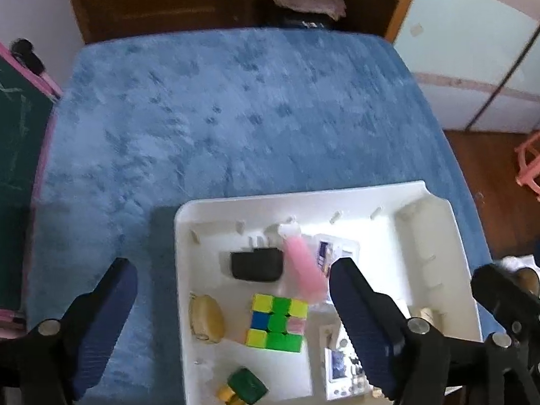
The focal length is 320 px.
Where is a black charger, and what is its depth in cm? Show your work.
Pixel: (255, 264)
Edge pixels: (229, 265), (283, 265)
Size in pixels = 283 − 229 = 54 px
Real size ≈ 5.8 cm
Distance = focal length × real size / size in pixels = 320 × 5.8 / 54 = 34.4 cm
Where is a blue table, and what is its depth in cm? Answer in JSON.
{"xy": [229, 124], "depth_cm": 44.7}
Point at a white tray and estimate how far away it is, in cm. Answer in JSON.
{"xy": [440, 242], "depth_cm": 31.1}
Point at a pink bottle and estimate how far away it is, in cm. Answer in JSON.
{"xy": [301, 265], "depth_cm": 31.0}
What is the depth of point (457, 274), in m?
0.278
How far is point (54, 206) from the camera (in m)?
0.379
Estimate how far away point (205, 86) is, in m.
0.483
